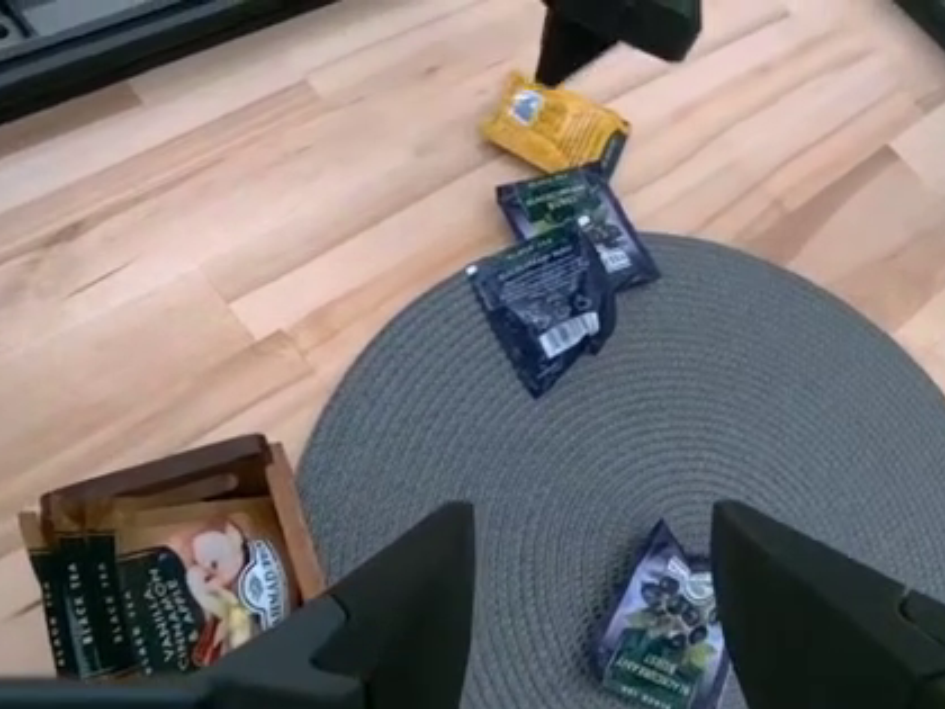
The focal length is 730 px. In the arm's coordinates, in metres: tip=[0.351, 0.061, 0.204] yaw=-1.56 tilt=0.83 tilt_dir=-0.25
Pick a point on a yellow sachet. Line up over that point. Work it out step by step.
Yellow sachet: at (561, 131)
Spot straight below the gripper: (415, 674)
Gap right in the picture ≈ 0.059 m
Gap up in the picture ≈ 0.285 m
Picture right, in the arm's axes = (cos(yaw), sin(yaw)) = (cos(-1.56), sin(-1.56)) = (0.011, -1.000)
Picture up, in the arm's axes = (-sin(yaw), cos(yaw)) = (1.000, 0.011)
Move = gap right * picture right + gap up * picture up = 0.059 * (0.011, -1.000) + 0.285 * (1.000, 0.011) = (0.286, -0.056) m
New position = tip + move = (0.351, 0.061) + (0.286, -0.056) = (0.637, 0.005) m
Length of the move = sqrt(0.286^2 + (-0.056)^2) = 0.291 m
Lined up to begin with (within 0.02 m)? 0.291 >= 0.02, so no
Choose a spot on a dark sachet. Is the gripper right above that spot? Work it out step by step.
Dark sachet: at (541, 282)
Spot straight below the gripper: (415, 674)
Gap right in the picture ≈ 0.046 m
Gap up in the picture ≈ 0.179 m
Picture right, in the arm's axes = (cos(yaw), sin(yaw)) = (cos(-1.56), sin(-1.56)) = (0.011, -1.000)
Picture up, in the arm's axes = (-sin(yaw), cos(yaw)) = (1.000, 0.011)
Move = gap right * picture right + gap up * picture up = 0.046 * (0.011, -1.000) + 0.179 * (1.000, 0.011) = (0.180, -0.044) m
New position = tip + move = (0.351, 0.061) + (0.180, -0.044) = (0.531, 0.017) m
Length of the move = sqrt(0.180^2 + (-0.044)^2) = 0.185 m
Lined up (within 0.02 m)? 0.185 >= 0.02, so no
